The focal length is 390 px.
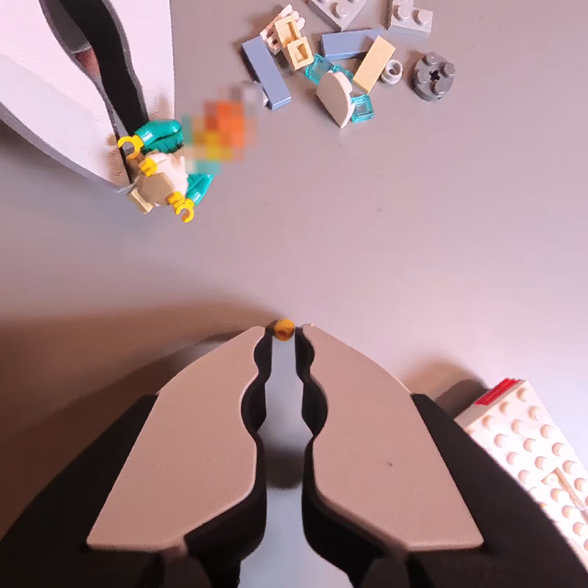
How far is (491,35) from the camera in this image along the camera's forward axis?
7.02 inches

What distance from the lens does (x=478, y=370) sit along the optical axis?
15.8cm

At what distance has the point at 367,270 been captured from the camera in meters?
0.157

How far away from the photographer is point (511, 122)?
17.5cm

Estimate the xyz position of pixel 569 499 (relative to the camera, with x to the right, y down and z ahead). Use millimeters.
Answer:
(102, 77, 136)

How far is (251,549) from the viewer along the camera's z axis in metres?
0.068

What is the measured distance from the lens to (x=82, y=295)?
13.9 cm

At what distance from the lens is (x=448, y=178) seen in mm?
167

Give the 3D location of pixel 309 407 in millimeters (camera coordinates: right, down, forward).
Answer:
(4, 31, 100)

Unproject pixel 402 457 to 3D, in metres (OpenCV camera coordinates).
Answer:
(0.022, 0.034, 0.075)

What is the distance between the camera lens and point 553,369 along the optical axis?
0.163 m

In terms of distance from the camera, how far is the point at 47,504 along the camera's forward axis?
63 millimetres
